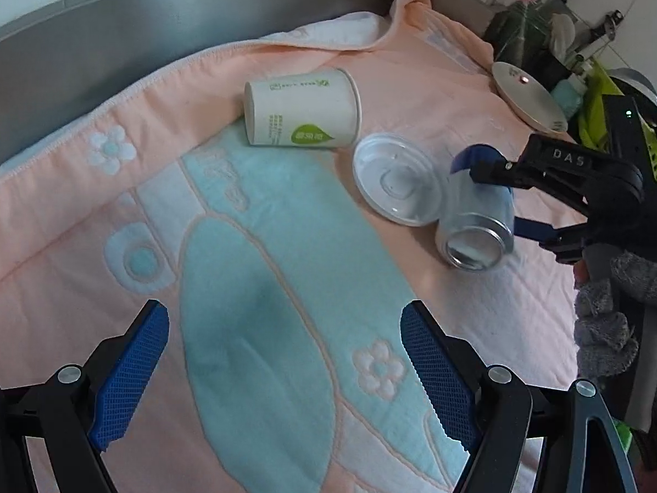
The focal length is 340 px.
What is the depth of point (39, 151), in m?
0.206
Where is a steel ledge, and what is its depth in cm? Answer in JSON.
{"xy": [63, 51], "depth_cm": 18.7}
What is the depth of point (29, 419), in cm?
5.3
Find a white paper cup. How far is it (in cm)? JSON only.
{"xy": [302, 115], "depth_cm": 25.0}
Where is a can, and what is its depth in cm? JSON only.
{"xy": [480, 227], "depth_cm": 21.2}
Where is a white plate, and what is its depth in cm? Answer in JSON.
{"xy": [530, 95], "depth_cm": 50.0}
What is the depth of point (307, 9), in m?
0.365
